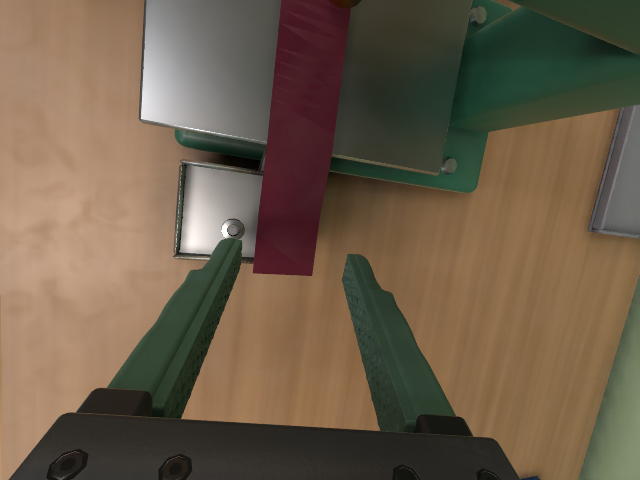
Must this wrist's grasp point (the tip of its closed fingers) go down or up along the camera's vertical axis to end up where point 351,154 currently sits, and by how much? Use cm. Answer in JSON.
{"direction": "up", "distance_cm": 6.6}

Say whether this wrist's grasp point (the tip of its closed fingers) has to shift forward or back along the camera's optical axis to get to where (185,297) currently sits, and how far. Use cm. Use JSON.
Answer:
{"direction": "back", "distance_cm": 6.2}

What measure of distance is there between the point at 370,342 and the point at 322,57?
16.0 cm

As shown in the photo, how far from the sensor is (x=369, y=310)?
11.8 centimetres

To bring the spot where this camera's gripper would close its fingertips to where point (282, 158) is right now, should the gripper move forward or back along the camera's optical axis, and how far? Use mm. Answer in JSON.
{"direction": "forward", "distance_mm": 19}

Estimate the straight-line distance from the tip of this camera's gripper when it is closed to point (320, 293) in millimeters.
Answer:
127

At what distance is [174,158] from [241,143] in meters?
0.055

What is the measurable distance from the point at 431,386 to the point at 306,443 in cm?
4.6

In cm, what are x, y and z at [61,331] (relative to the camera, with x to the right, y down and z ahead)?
(-19.3, 6.8, 23.3)

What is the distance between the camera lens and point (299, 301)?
283 mm

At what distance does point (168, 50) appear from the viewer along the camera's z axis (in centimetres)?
16.1

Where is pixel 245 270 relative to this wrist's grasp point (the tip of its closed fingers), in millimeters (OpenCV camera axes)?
(-49, 15, 97)

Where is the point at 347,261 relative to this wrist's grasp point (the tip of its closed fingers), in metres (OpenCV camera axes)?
(0.028, 0.000, -0.003)

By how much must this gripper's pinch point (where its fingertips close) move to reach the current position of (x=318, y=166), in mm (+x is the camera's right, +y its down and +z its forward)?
(13, -57, 26)

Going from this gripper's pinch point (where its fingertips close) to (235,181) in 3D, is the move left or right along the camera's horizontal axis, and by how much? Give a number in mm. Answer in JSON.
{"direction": "left", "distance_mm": 40}

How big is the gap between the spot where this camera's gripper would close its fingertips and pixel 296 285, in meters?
0.116

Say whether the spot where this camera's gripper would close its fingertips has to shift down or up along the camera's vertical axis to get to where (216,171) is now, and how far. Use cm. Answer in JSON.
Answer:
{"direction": "up", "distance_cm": 5.4}

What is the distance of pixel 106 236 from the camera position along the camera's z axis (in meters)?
0.230

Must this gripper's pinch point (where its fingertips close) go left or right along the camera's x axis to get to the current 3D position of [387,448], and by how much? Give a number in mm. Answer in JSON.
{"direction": "right", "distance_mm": 26}

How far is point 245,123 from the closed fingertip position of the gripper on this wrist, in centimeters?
8.3
